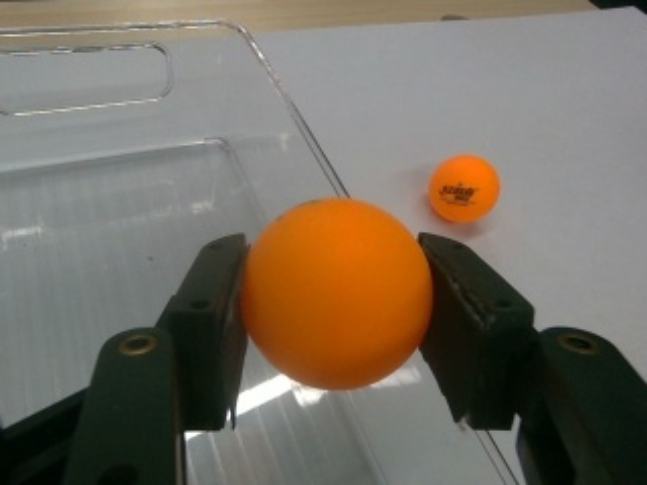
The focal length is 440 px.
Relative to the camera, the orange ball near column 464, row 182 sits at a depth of 10 inches.
